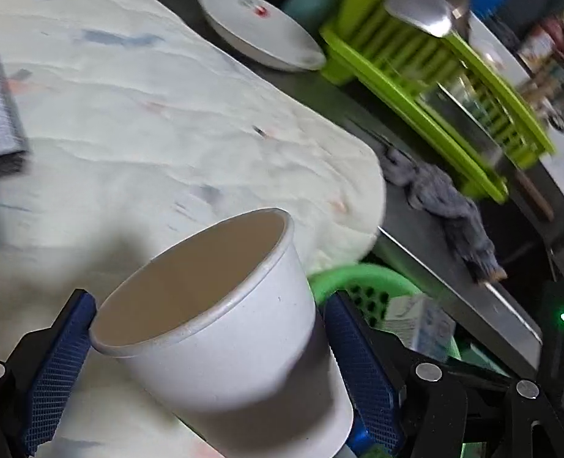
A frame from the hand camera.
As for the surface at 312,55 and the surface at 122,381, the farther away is the surface at 312,55.
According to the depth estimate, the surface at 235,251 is 11 cm from the camera.
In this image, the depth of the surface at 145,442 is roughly 15 cm.
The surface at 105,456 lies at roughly 14 cm from the camera.
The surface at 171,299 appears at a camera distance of 10 cm.
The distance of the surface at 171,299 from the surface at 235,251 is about 2 cm.
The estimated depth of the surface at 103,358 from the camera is 16 cm.
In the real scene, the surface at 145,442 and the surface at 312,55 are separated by 48 cm, point to point.
